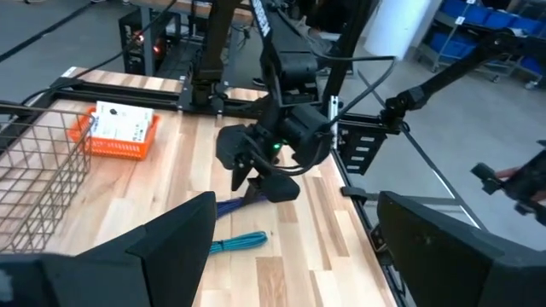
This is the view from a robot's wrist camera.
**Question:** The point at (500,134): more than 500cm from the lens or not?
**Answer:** no

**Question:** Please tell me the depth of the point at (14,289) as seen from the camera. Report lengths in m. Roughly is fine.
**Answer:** Its depth is about 0.04m.

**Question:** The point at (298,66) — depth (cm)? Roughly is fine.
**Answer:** 39cm, roughly.

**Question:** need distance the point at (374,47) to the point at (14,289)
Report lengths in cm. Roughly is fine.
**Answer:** My estimate is 525cm.

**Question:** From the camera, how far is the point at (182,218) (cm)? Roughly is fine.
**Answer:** Roughly 8cm from the viewpoint.

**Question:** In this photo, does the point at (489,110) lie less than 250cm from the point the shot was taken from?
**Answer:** no

